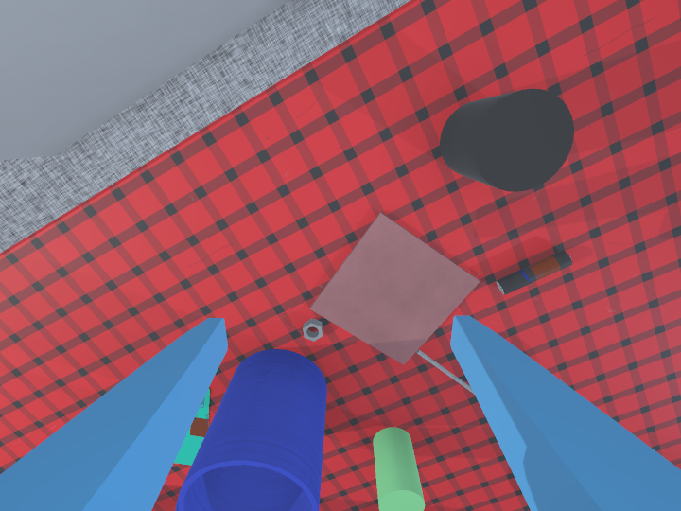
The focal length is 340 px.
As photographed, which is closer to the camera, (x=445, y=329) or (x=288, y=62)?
(x=445, y=329)

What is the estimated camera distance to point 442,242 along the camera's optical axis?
0.21 m

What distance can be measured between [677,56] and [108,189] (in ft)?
1.08

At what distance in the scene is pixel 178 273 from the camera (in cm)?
22.5

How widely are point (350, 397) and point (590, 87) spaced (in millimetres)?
251

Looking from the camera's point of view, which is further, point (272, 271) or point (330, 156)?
point (272, 271)

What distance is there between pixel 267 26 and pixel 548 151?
0.77m

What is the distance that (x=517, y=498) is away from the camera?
29.5 cm

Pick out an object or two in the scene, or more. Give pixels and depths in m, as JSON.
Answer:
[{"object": "tile", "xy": [393, 290], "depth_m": 0.224}, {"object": "nut", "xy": [310, 334], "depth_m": 0.236}, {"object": "battery", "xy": [534, 272], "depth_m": 0.211}, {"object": "cylinder", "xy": [509, 139], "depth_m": 0.141}, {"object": "mug", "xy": [266, 434], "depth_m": 0.177}]

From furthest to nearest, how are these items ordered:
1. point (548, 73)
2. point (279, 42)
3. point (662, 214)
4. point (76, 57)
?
point (279, 42)
point (76, 57)
point (662, 214)
point (548, 73)

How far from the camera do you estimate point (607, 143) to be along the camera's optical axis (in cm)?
19.3

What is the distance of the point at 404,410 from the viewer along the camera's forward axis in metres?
0.26

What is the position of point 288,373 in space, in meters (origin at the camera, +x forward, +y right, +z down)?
(0.223, -0.035, 0.078)

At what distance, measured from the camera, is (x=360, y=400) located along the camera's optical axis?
260 millimetres

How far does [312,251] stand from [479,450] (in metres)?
0.22

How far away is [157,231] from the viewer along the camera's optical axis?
21.5 cm

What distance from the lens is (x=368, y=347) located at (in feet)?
0.80

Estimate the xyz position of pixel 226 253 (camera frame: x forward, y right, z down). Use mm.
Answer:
(219, -74, -2)
